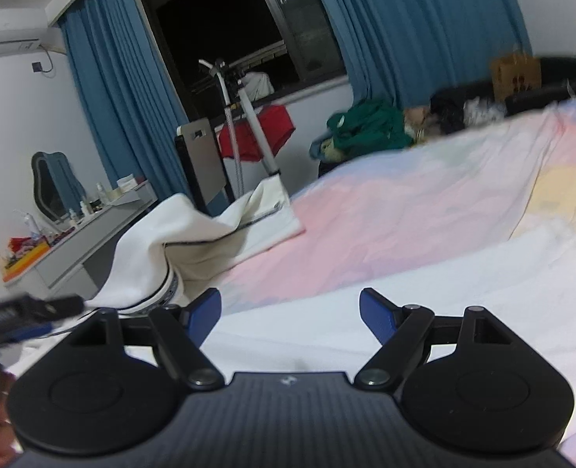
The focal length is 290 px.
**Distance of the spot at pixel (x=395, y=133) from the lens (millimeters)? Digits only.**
1259

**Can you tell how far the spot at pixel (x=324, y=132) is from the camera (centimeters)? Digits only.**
174.7

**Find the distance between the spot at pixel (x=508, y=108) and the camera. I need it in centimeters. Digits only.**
79.5

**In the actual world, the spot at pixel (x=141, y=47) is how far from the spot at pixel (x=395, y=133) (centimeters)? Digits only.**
189.4

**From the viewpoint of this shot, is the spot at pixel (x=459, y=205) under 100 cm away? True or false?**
True.

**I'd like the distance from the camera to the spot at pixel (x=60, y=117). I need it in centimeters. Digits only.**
168.2

